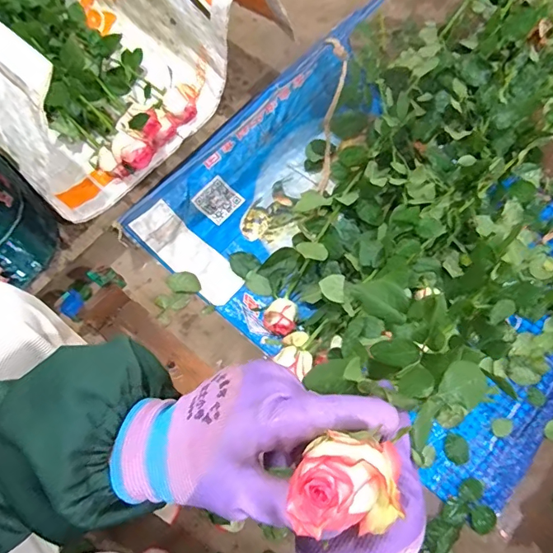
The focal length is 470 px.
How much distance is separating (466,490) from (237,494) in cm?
60.6

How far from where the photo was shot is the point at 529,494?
71.8 cm

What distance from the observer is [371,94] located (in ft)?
3.293

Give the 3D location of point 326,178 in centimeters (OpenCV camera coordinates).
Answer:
(9.8, -18.7, 93.7)

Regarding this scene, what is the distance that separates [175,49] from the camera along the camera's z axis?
0.891 meters

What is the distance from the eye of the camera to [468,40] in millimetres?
1107

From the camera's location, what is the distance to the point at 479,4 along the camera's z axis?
1.127m

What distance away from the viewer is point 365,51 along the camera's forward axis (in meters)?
1.055

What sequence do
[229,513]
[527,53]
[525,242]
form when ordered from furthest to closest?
[527,53] > [525,242] > [229,513]

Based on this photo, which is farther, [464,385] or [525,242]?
[525,242]

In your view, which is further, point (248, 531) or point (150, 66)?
point (150, 66)

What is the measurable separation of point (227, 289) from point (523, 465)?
57.6cm

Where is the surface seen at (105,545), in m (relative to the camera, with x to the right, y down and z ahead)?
(-0.263, 0.416, 0.696)

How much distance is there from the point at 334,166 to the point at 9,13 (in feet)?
2.052

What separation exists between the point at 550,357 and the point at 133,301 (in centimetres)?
72.4

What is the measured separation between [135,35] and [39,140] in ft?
1.216

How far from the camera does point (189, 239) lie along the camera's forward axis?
899 mm

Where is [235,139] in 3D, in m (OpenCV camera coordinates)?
(-0.080, -0.262, 0.948)

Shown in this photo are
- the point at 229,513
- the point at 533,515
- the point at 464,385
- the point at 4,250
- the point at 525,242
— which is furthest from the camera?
the point at 525,242

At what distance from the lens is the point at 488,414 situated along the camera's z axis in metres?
0.753

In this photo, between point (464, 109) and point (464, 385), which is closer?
point (464, 385)

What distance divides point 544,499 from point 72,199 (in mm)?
918

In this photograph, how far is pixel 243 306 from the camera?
33.15 inches
